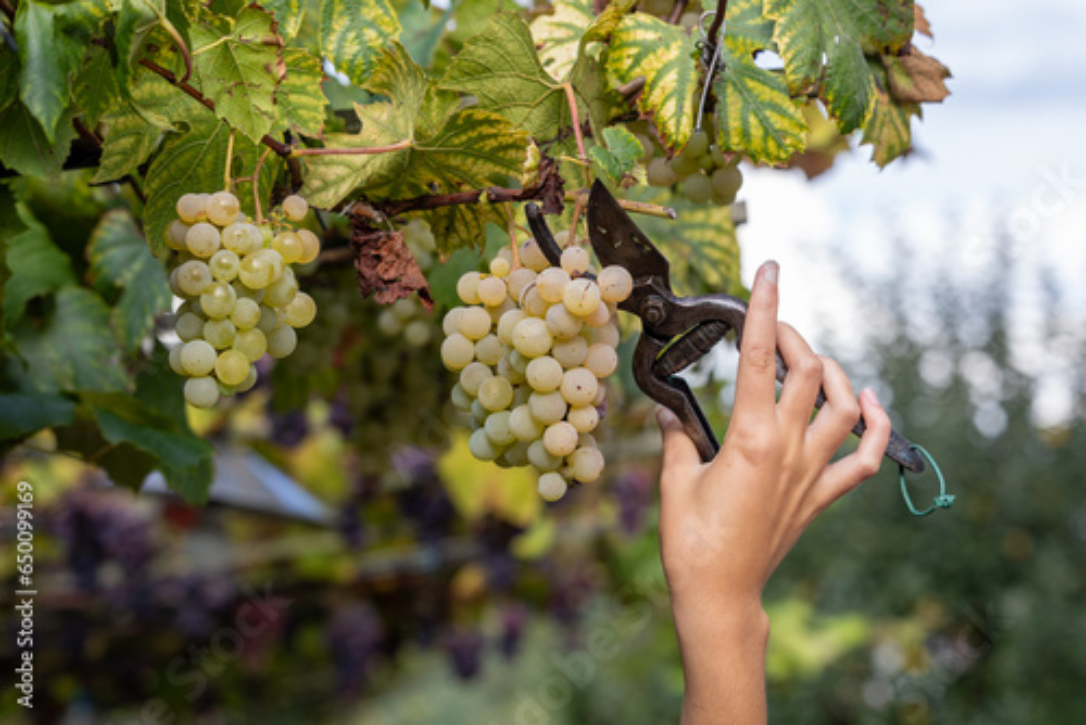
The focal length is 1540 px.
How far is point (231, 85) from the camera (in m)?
0.66
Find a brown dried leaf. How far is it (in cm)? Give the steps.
Location: (387, 265)
Edges: (355, 222), (428, 309)
Span in pixels = √((428 - 355)² + (309 - 222)²) = 114 px
True span ≈ 5.2 cm
Distance from the camera = focal length · true span / span in pixels = 1540 · 5.2 / 114 = 70.2 cm
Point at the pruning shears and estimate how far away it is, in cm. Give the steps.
Location: (674, 324)
Edges: (531, 207), (917, 472)
Span in pixels = √((917 - 531)² + (472 - 207)²) = 468 px
True span ≈ 21.2 cm
Distance from the camera = focal length · true span / span in pixels = 1540 · 21.2 / 468 = 69.8 cm
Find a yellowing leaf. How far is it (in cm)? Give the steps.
Location: (659, 72)
Edges: (635, 14), (685, 144)
Span in pixels = √((685 - 635)² + (144 - 14)²) = 139 px
True span ≈ 6.6 cm
Distance from the camera = focal length · true span / span in pixels = 1540 · 6.6 / 139 = 73.1 cm
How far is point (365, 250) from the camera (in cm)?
69.7
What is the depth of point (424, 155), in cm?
72.0
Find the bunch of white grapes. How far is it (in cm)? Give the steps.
Location: (537, 361)
Edges: (537, 246), (541, 495)
Span in pixels = √((541 - 537)² + (495 - 246)²) = 249 px
True span ≈ 11.2 cm
Distance from the camera = focal length · true span / span in pixels = 1540 · 11.2 / 249 = 69.3 cm
